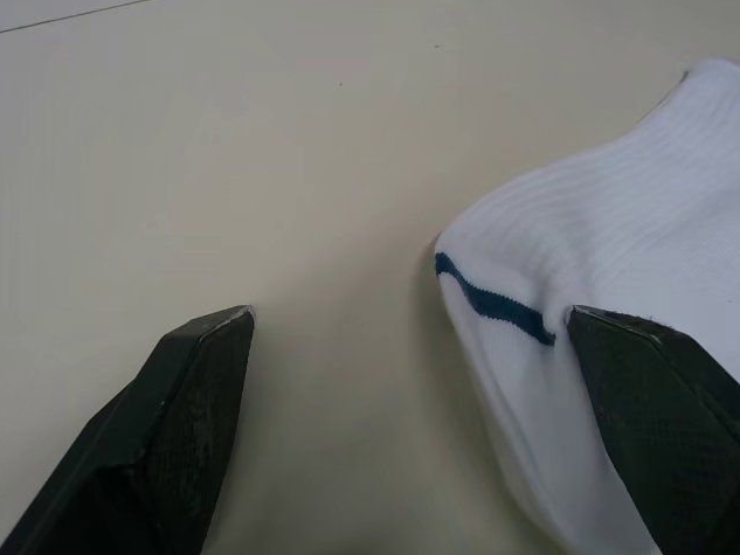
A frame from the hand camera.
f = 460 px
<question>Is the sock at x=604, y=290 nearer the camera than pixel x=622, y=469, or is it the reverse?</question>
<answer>pixel x=622, y=469</answer>
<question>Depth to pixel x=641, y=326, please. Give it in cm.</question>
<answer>roughly 7.9 centimeters</answer>
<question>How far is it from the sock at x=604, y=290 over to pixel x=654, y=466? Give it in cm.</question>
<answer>roughly 4.9 centimeters</answer>
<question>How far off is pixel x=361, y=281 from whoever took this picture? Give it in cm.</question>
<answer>roughly 11.8 centimeters</answer>
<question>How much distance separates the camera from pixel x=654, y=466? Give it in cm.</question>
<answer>roughly 7.0 centimeters</answer>
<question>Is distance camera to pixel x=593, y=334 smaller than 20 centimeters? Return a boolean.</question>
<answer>true</answer>
